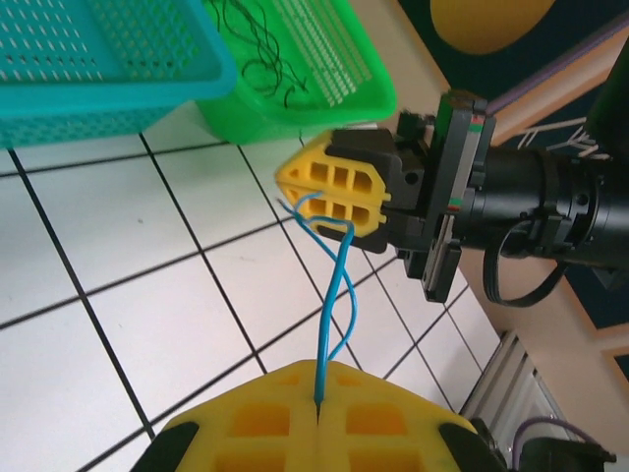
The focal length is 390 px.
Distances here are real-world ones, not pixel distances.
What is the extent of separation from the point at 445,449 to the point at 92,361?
26.5 cm

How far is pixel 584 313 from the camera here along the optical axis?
0.571 metres

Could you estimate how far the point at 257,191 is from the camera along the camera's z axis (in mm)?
412

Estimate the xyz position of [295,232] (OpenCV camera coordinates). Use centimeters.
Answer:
(-1.9, -0.6, 42.0)

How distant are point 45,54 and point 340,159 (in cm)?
29.3

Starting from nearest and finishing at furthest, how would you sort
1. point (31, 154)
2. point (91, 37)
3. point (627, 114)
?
point (627, 114), point (31, 154), point (91, 37)

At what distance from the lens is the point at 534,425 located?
0.566 m

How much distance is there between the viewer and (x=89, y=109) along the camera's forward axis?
217mm

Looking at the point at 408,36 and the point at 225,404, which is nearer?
the point at 225,404

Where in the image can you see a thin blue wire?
[329,296]

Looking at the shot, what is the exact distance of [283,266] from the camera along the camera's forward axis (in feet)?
1.284

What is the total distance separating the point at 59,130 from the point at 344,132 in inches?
8.05

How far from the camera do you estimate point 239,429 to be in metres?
0.073

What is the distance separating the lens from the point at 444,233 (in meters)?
0.188

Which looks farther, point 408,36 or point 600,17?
point 408,36

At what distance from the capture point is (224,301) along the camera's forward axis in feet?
1.099

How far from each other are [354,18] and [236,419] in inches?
21.38

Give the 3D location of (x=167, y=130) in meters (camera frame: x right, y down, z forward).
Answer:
(-0.139, -0.103, 0.370)
